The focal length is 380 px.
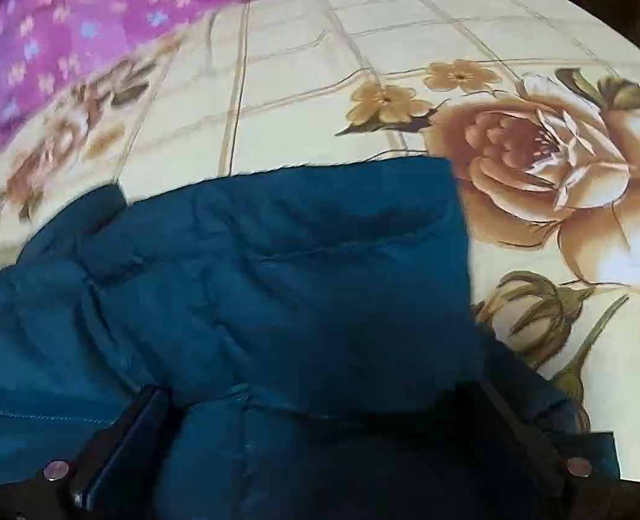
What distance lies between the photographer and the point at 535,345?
0.13 m

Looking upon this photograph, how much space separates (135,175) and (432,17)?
313 mm

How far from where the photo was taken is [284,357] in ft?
0.41

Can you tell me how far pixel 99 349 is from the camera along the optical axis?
0.424 ft

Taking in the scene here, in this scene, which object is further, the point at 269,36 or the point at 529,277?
the point at 269,36

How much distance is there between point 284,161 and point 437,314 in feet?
0.46

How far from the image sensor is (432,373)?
115mm

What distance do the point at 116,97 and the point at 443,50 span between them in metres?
0.37

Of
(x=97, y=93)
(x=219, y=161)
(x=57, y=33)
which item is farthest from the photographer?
(x=57, y=33)

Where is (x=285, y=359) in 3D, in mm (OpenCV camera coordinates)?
(-11, 33, 123)

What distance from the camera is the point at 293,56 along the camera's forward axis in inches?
12.18

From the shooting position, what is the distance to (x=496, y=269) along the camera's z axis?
0.15 metres

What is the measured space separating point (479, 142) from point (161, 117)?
0.27 m

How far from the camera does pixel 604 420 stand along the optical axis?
104mm

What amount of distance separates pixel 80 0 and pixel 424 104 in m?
0.76

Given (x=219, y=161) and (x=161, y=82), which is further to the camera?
(x=161, y=82)

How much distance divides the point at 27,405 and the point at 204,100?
0.28 m

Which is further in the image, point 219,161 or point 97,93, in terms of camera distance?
point 97,93

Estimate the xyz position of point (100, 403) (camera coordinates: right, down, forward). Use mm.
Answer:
(-86, 55, 122)

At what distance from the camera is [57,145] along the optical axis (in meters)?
0.37

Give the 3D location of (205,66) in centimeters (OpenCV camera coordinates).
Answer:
(-12.1, -20.9, 35.3)

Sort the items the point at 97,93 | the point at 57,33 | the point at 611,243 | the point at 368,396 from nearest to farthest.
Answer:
the point at 368,396 < the point at 611,243 < the point at 97,93 < the point at 57,33

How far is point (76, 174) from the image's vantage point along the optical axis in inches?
12.10
